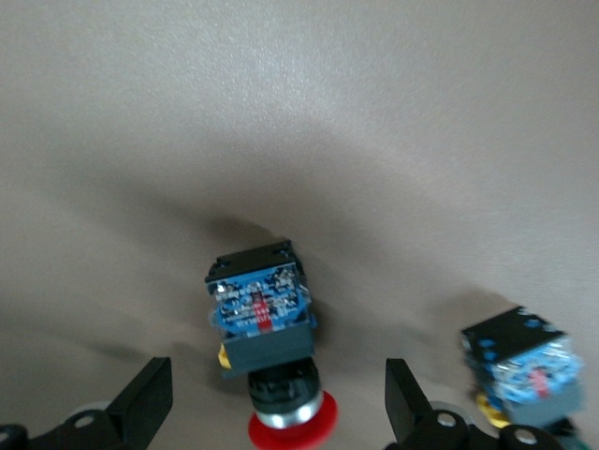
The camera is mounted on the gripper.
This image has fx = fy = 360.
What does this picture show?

Two push-button switches with blue and black bodies, one with its red cap visible, lie on a plain grey surface near the black fingers of a gripper.

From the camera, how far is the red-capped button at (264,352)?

153 mm.

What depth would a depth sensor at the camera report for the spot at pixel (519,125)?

155 mm.

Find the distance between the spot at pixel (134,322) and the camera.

162 mm.

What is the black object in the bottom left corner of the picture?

a gripper finger

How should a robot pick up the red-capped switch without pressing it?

grip the sides of its body

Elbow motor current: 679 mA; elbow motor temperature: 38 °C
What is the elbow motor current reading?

679 mA

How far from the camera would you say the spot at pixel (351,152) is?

151 mm.

